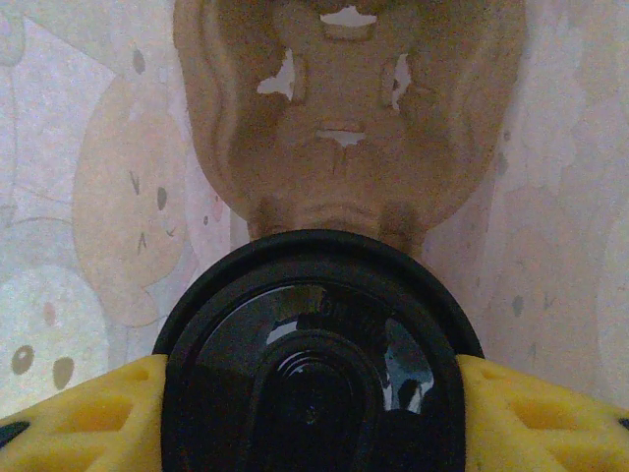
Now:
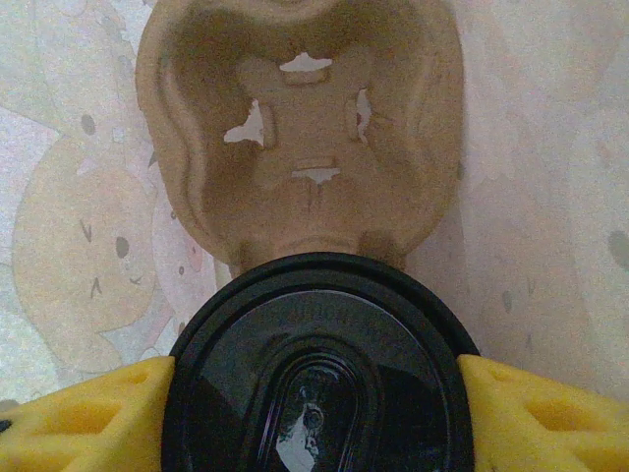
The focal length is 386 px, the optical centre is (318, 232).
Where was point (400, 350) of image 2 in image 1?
moved
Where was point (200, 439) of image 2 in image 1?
moved
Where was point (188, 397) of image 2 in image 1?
moved
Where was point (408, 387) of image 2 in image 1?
moved
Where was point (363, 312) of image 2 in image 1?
moved
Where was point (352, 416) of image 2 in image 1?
moved
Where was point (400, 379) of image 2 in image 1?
moved
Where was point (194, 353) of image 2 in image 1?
moved
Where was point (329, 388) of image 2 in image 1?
moved
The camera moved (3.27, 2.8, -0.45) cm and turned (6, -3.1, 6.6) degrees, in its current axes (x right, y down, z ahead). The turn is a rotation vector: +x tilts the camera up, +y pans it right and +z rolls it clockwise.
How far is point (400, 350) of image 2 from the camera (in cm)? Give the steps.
Match in image 1: it moved, so can't triangulate
Estimated depth ≈ 8.4 cm
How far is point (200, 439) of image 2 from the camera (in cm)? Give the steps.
Match in image 1: it moved, so can't triangulate
Estimated depth ≈ 8.1 cm
